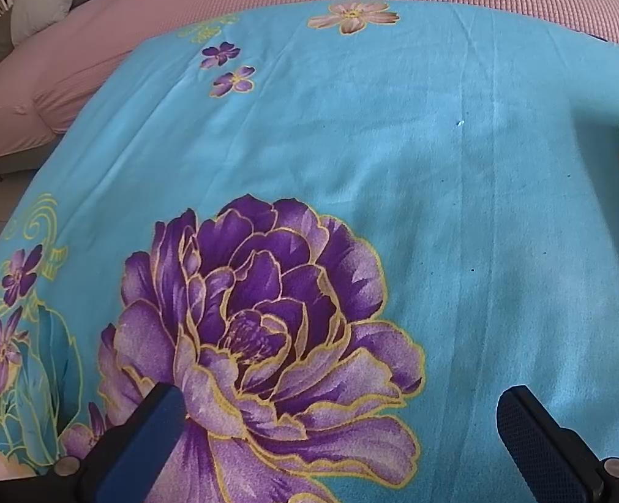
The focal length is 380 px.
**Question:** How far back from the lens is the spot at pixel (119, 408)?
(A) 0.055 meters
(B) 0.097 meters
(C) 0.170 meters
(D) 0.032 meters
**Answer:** C

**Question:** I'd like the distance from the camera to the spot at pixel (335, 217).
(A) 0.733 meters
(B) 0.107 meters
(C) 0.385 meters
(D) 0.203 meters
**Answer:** D

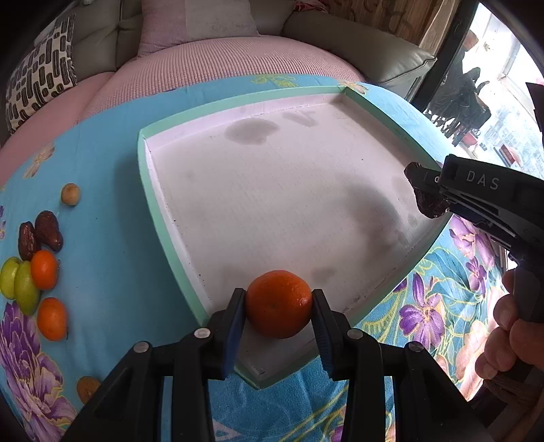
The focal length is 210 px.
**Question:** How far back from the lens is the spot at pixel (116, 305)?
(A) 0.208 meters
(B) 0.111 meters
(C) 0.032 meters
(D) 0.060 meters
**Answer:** B

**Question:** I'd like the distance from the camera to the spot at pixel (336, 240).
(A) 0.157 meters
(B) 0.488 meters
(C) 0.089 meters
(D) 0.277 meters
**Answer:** A

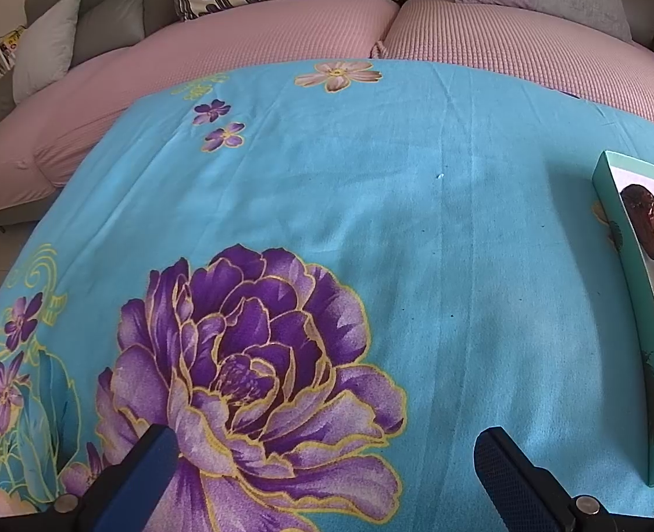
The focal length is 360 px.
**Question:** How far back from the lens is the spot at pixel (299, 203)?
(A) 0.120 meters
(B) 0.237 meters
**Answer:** B

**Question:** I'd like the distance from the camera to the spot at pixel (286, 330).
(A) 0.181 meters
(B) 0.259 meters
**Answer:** A

